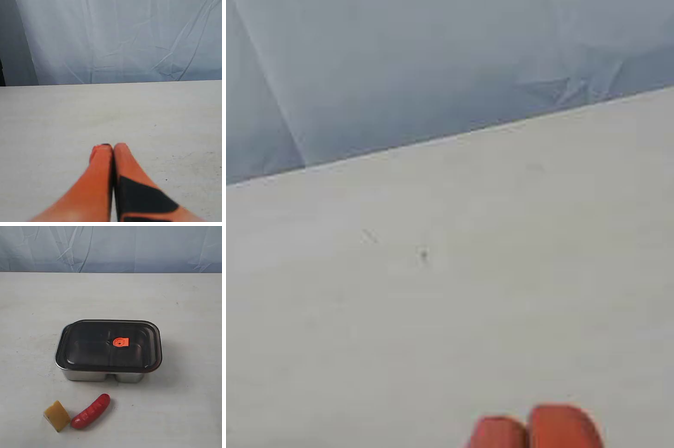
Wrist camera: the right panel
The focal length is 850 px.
Input: Depth to pixel (347, 133), please.
Output: 72 cm
Input: camera to pixel (661, 161) distance pls
Output: 55 cm
Input: Compute the depth of pixel (571, 190) in camera coordinates.
Output: 55 cm
Input: What's the camera depth reading for pixel (302, 95)?
Output: 70 cm
Input: I want to know how far pixel (237, 238) is from the camera.
Output: 61 cm
Input: What distance separates pixel (539, 195) from the camera?
Output: 56 cm
